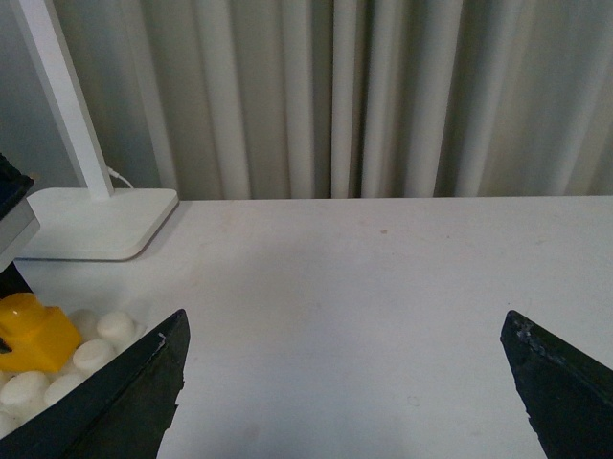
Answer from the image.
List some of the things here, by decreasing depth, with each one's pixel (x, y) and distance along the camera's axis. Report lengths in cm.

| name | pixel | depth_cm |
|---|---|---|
| white desk lamp | [98, 221] | 46.0 |
| yellow plastic block | [38, 337] | 25.1 |
| white bumpy object | [23, 396] | 24.3 |

